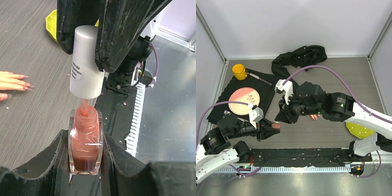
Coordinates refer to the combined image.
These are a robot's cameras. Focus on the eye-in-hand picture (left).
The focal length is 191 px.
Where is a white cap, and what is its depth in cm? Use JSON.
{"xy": [86, 61], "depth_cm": 7.9}
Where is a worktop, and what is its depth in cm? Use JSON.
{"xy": [6, 32], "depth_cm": 55.3}
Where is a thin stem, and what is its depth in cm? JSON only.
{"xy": [83, 108], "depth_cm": 10.7}
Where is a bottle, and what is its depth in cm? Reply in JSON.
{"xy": [85, 150], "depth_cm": 10.6}
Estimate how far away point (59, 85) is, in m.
0.501
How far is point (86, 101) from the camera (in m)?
0.103
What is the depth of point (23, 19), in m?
0.601
